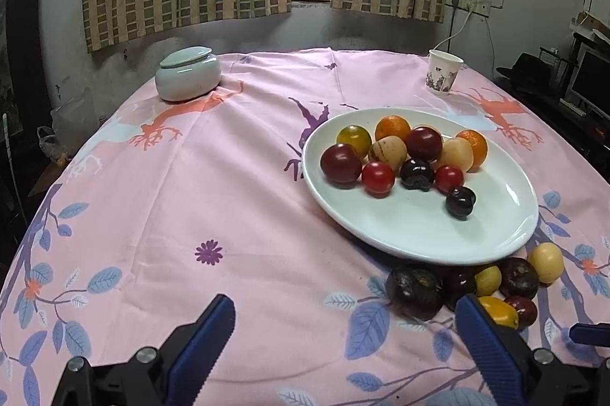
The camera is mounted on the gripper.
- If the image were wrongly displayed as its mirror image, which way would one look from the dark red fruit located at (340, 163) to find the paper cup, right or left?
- left
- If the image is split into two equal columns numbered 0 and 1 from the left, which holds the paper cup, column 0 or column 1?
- column 1
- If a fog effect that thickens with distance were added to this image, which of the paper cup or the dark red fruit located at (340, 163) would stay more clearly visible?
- the dark red fruit
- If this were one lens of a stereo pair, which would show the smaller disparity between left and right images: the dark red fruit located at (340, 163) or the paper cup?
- the paper cup
